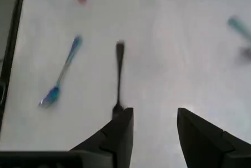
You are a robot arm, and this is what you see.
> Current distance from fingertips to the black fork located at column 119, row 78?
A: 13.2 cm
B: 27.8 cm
B
